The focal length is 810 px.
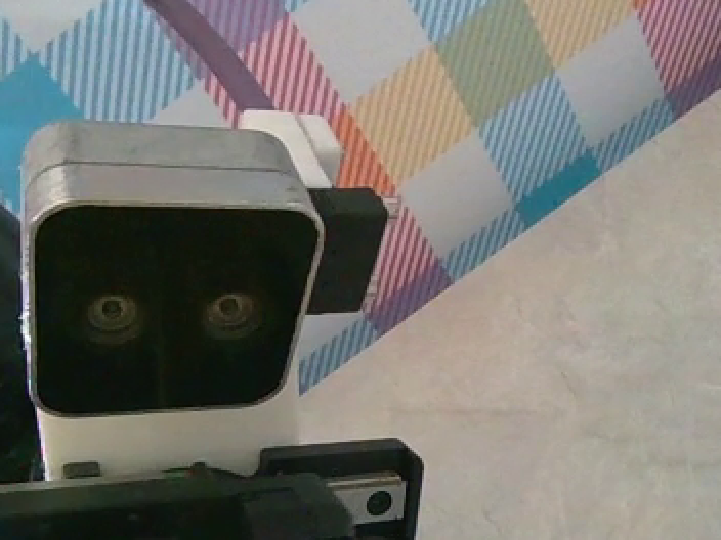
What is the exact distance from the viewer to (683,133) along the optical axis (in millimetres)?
695

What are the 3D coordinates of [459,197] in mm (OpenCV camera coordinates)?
(89, -65, 749)

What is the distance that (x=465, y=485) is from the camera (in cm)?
52.0

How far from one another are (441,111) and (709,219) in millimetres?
238

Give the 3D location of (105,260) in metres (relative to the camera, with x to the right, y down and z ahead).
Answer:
(-0.038, -0.001, 0.117)

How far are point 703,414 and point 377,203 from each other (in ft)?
1.328

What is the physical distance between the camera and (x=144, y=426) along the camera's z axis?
0.145m

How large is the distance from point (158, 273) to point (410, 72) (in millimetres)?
597

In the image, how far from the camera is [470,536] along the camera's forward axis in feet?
1.592

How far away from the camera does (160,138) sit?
123mm

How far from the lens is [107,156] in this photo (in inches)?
4.60

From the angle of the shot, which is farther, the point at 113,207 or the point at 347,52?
the point at 347,52

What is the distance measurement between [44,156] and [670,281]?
521mm

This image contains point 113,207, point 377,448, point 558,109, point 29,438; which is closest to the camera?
point 113,207

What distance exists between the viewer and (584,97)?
29.80 inches

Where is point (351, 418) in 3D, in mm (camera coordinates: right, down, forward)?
(-8, 118, 633)

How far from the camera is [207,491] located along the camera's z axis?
0.447 feet

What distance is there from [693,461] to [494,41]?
40.1 centimetres

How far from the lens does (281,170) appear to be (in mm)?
123

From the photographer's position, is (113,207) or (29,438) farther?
(29,438)

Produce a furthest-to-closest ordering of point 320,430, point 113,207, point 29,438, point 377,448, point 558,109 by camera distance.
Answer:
1. point 558,109
2. point 320,430
3. point 29,438
4. point 377,448
5. point 113,207

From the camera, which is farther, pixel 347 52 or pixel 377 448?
pixel 347 52

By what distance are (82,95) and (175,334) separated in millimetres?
533
